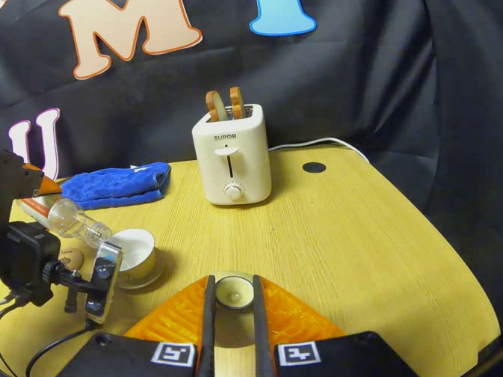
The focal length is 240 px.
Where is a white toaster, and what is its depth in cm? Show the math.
Position in the image: (229, 140)
Endpoints: (198, 161), (268, 150)
Size in the image = sqrt((268 - 198)^2 + (161 - 150)^2) = 71 px
Physical size ≈ 12.4 cm
Depth = focal length * physical size / size in the image = 240 * 12.4 / 71 = 41.9 cm
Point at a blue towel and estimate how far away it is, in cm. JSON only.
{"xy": [116, 187], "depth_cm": 54.3}
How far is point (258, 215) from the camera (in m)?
0.425
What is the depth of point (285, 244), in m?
0.340
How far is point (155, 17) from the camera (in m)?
0.474
